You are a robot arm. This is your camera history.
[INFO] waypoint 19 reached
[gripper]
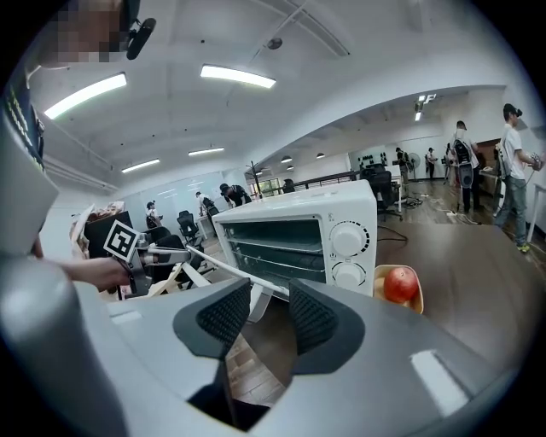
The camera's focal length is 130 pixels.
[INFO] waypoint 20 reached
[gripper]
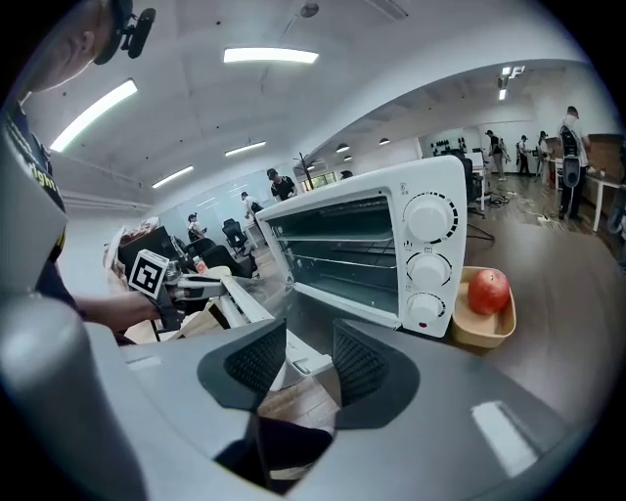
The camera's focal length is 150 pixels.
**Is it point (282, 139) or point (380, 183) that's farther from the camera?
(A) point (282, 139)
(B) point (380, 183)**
A

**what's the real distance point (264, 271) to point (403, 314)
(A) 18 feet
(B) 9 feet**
B

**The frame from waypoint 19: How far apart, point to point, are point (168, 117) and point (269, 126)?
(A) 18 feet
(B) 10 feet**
B

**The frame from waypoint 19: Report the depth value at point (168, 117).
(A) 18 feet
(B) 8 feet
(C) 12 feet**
B

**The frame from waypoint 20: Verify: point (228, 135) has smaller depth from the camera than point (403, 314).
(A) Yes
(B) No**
B

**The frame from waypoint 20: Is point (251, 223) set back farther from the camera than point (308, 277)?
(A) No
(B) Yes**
B

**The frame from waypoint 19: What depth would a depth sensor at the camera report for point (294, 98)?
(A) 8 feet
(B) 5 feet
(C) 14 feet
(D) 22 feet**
A

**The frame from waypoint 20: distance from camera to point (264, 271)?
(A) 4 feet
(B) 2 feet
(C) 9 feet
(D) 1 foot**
C

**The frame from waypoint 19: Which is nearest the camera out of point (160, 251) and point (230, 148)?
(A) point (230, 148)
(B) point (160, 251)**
B

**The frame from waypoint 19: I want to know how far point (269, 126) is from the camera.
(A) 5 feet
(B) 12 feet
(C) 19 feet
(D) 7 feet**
B

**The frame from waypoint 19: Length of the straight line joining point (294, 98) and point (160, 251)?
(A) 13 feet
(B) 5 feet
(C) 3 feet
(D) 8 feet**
A

